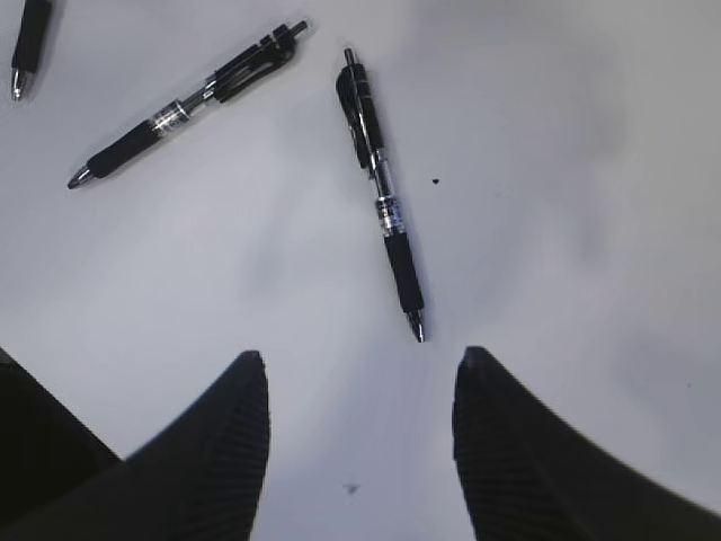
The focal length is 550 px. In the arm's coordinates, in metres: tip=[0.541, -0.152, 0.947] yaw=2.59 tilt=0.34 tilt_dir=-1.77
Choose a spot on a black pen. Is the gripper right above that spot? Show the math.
Black pen: pixel (20, 76)
Going straight down, the gripper lands at: (388, 266)
Gap right in the image ≈ -0.190 m
Gap up in the image ≈ 0.095 m
Image right, in the arm's axes = (cos(yaw), sin(yaw)) = (cos(2.59), sin(2.59)) = (-0.852, 0.524)
Image up, in the arm's axes = (-sin(yaw), cos(yaw)) = (-0.524, -0.852)
Move = gap right · image right + gap up · image up = -0.190 · (-0.852, 0.524) + 0.095 · (-0.524, -0.852) = (0.112, -0.180) m
Goal = tip + move = (0.541, -0.152) + (0.112, -0.180) = (0.653, -0.332) m
Distance to move = √(0.112² + (-0.180)²) = 0.212 m
Lined up (within 0.02 m)? 0.212 ≥ 0.02, so no
